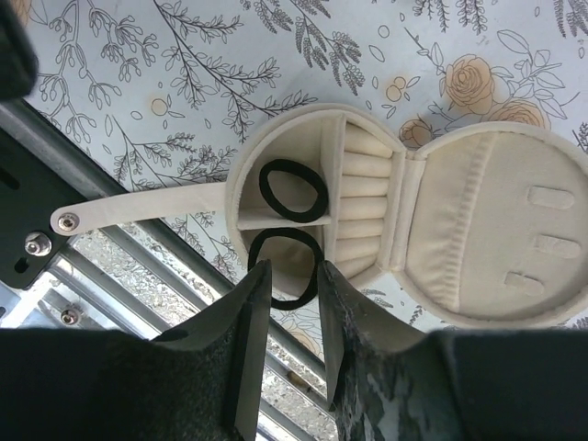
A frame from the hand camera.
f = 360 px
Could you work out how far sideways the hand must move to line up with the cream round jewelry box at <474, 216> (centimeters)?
8.7 cm right
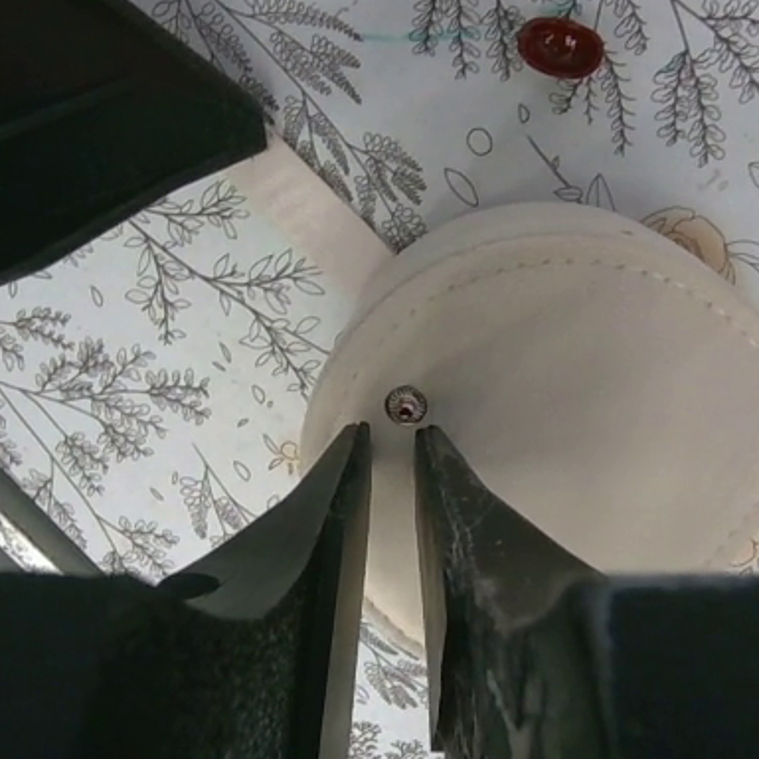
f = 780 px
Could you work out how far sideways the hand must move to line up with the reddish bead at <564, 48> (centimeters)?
3.6 cm right
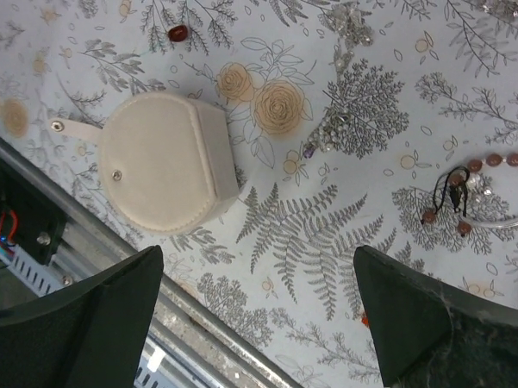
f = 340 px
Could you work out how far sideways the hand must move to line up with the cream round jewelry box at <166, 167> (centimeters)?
6.4 cm left
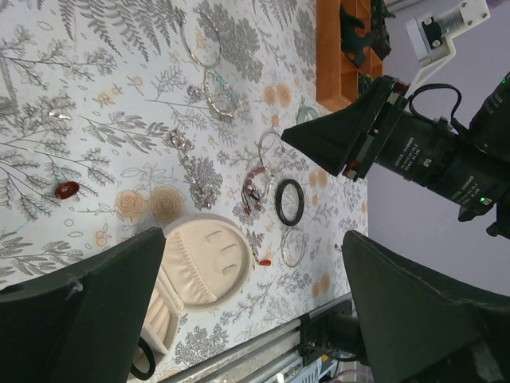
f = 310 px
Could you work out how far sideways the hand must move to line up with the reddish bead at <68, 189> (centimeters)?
14.9 cm left
